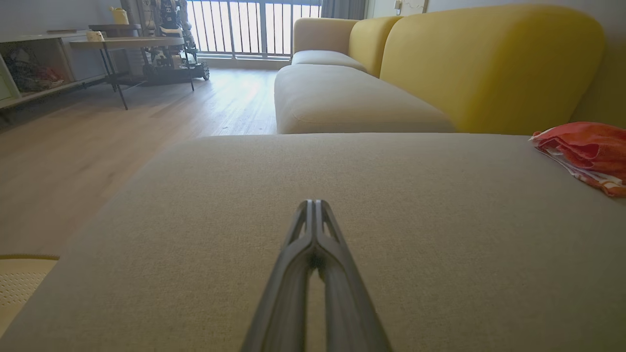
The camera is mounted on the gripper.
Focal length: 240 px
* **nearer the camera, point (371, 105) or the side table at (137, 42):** point (371, 105)
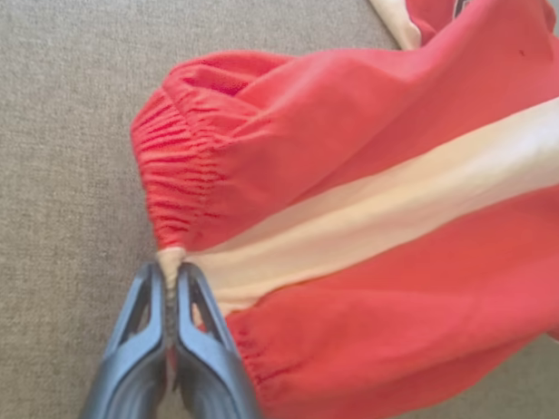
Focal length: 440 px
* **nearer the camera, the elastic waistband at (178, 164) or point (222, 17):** the elastic waistband at (178, 164)
